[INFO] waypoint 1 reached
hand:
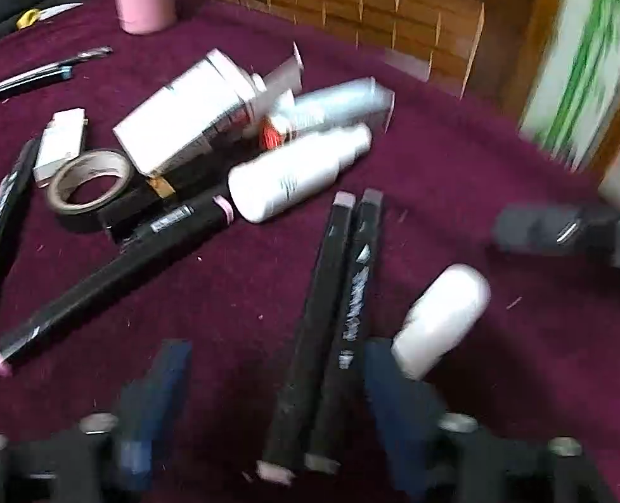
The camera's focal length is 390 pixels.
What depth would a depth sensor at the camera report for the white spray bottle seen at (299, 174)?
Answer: 201 millimetres
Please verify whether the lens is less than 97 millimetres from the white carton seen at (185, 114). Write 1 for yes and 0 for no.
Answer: 0
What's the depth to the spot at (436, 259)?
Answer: 206 millimetres
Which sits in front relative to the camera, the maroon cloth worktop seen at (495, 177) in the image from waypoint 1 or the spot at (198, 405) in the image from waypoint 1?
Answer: the spot at (198, 405) in the image from waypoint 1
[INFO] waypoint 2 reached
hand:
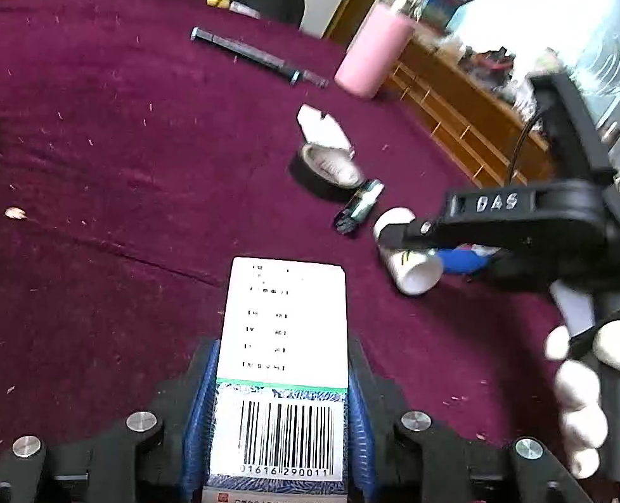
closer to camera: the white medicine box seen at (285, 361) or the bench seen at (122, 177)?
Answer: the white medicine box
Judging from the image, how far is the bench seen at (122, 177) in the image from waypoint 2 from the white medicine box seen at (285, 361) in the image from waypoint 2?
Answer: 167 millimetres
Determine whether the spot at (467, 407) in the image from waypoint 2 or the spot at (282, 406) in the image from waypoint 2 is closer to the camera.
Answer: the spot at (282, 406) in the image from waypoint 2
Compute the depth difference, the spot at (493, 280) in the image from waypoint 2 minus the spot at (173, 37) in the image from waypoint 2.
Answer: -152 millimetres
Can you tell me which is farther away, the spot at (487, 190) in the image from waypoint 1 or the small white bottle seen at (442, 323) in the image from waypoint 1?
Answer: the spot at (487, 190) in the image from waypoint 1
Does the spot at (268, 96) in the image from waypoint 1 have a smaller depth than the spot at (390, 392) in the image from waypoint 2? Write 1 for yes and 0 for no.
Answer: 0
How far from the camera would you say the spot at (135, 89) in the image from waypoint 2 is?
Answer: 282 millimetres
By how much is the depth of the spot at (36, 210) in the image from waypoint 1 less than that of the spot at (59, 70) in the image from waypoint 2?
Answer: 47 millimetres
